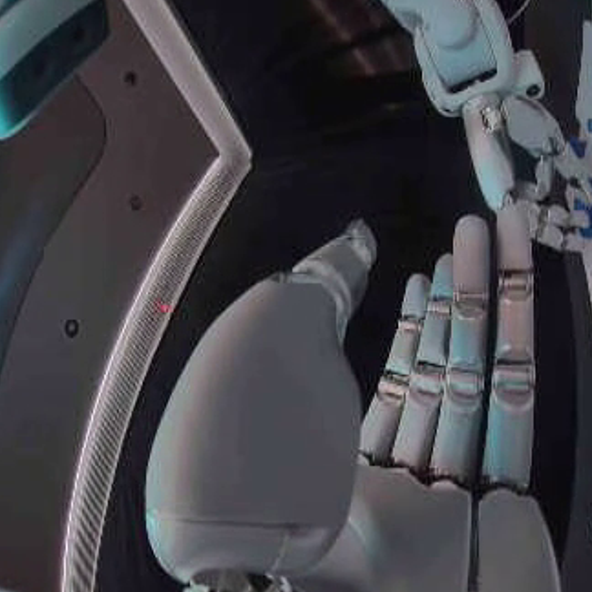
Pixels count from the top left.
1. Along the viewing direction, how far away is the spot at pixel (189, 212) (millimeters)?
1453mm
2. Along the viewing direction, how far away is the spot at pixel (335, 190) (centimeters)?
103.0cm
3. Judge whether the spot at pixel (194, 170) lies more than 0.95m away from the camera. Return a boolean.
true
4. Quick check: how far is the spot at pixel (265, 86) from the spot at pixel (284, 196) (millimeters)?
606mm
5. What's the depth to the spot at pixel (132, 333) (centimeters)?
125.8cm
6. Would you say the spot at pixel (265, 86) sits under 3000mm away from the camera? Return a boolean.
true
